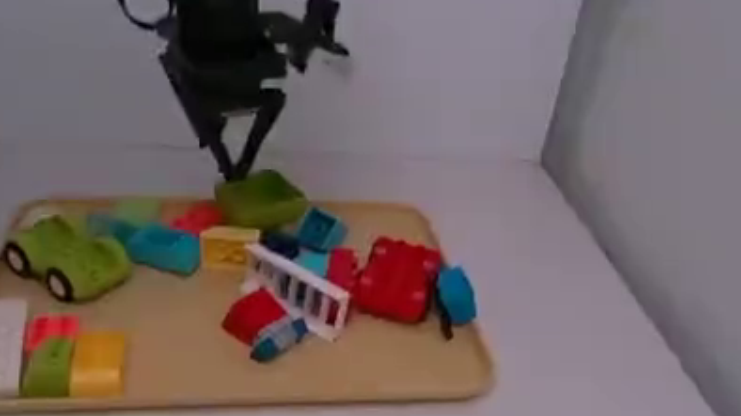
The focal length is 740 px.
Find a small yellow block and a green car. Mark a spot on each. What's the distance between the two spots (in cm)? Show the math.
Small yellow block: at (96, 368), depth ≈ 49.0 cm
Green car: at (79, 268), depth ≈ 57.0 cm
Offset across the image ≈ 7.8 cm
Depth offset = 57.0 − 49.0 = 8.0 cm
Distance = √(offset across the image² + depth offset²) = √(7.8² + 8.0²) = 11.2 cm
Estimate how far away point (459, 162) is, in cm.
86.7
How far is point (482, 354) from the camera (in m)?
0.570
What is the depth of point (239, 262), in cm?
62.8
